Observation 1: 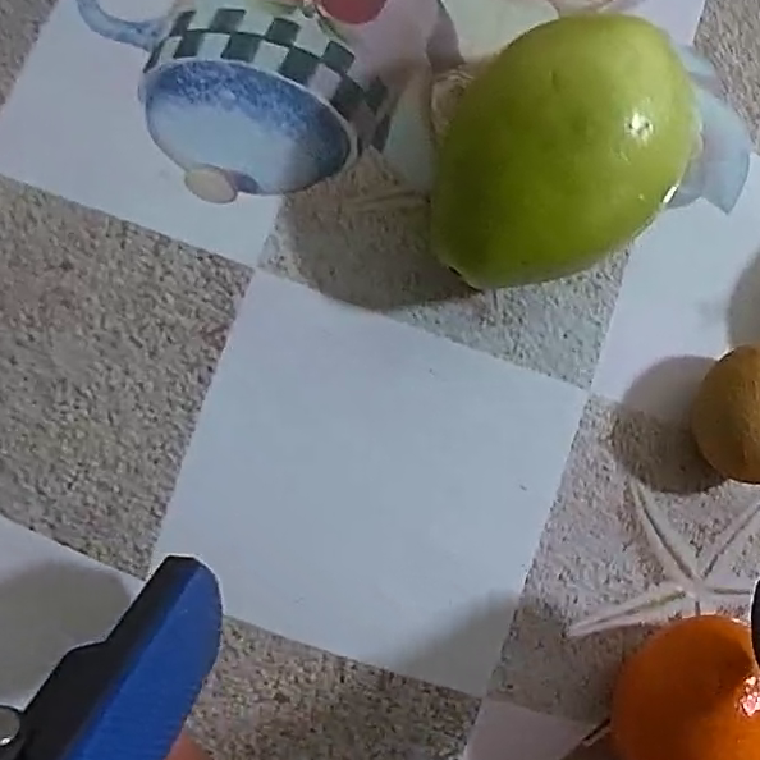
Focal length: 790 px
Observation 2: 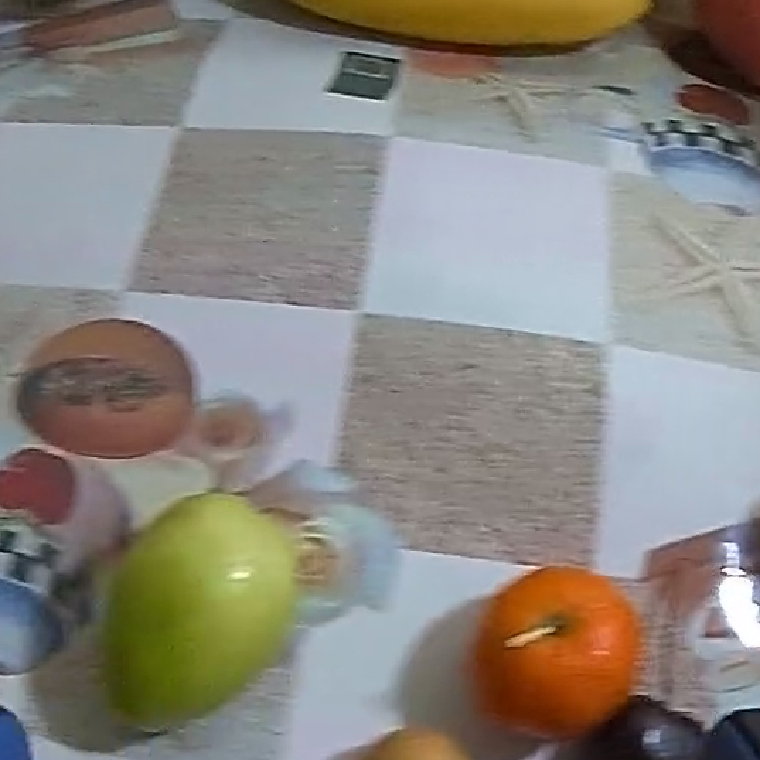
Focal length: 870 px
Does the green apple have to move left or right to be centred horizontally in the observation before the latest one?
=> left
